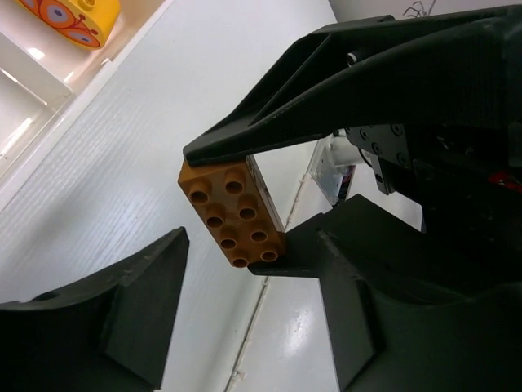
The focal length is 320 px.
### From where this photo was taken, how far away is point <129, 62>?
Point <129, 62> sits about 0.270 m away.

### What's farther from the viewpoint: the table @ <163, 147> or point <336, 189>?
Looks like point <336, 189>.

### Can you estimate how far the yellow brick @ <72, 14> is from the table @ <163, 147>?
Straight line: 0.116 m.

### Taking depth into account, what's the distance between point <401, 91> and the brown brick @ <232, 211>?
Just about 0.088 m.

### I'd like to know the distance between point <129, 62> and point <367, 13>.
Looks like 0.561 m.

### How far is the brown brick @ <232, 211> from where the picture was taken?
Somewhere near 0.146 m.

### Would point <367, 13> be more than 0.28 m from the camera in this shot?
yes

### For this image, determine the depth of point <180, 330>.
It's roughly 0.288 m from the lens.

